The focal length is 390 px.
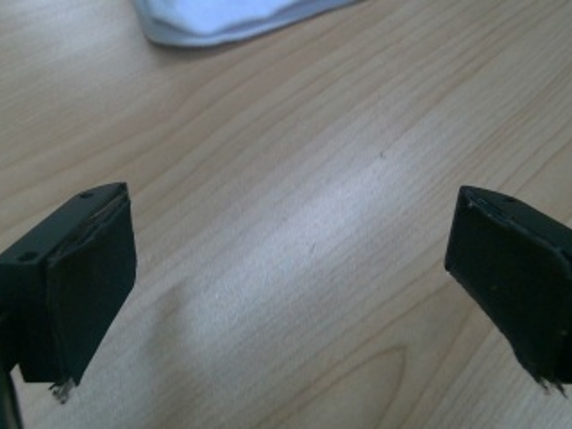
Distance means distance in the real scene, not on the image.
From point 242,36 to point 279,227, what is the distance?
9.9 centimetres

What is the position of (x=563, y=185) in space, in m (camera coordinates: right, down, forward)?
(0.110, -0.012, 0.159)

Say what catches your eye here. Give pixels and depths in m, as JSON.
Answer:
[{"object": "sock", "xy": [233, 20], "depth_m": 0.180}]

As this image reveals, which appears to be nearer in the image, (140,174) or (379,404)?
(379,404)

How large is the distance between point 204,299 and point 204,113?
0.079 meters

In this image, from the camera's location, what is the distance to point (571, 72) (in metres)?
0.189

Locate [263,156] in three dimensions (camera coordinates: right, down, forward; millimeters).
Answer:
(-9, -23, 154)

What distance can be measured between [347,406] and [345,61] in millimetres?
144

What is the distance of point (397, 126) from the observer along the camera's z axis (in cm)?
16.6

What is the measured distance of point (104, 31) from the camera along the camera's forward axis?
18.0 centimetres

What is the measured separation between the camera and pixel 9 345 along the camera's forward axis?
0.063 m

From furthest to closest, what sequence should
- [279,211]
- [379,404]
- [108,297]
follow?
[279,211] → [379,404] → [108,297]

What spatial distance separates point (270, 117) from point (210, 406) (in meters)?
0.111

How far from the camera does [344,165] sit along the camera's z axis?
0.508 ft

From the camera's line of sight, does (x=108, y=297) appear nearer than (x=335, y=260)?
Yes

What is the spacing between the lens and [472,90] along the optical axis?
0.587 feet

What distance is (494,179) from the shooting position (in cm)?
15.7

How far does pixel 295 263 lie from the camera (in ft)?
0.442
